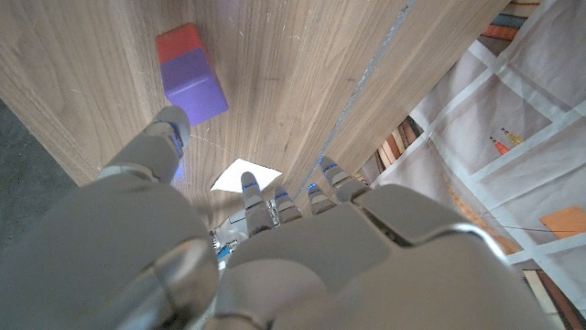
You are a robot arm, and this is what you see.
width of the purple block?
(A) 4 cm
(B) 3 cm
A
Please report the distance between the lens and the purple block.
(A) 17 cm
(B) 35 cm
A
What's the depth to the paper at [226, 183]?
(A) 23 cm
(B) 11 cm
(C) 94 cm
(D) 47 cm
D
